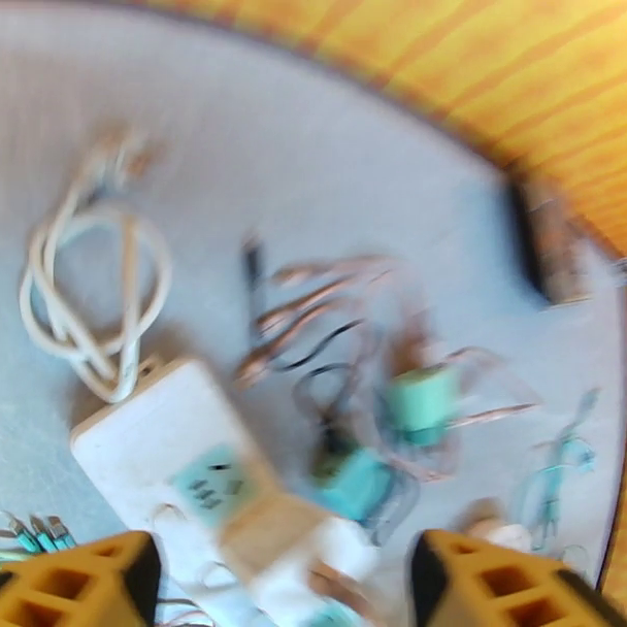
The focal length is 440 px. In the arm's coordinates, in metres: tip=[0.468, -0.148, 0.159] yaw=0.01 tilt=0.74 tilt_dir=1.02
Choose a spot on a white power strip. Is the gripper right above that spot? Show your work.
White power strip: at (170, 443)
Going straight down, the gripper lands at: (171, 460)
Gap right in the picture ≈ 0.000 m
Gap up in the picture ≈ 0.008 m
Picture right, in the arm's axes = (cos(yaw), sin(yaw)) = (cos(0.01), sin(0.01)) = (1.000, 0.010)
Picture up, in the arm's axes = (-sin(yaw), cos(yaw)) = (-0.010, 1.000)
Move = gap right · picture right + gap up · picture up = 0.000 · (1.000, 0.010) + 0.008 · (-0.010, 1.000) = (0.000, 0.008) m
New position = tip + move = (0.468, -0.148) + (0.000, 0.008) = (0.468, -0.140) m
Distance to move = √(0.000² + 0.008²) = 0.008 m
Lined up (within 0.02 m)? 0.008 < 0.02, so yes
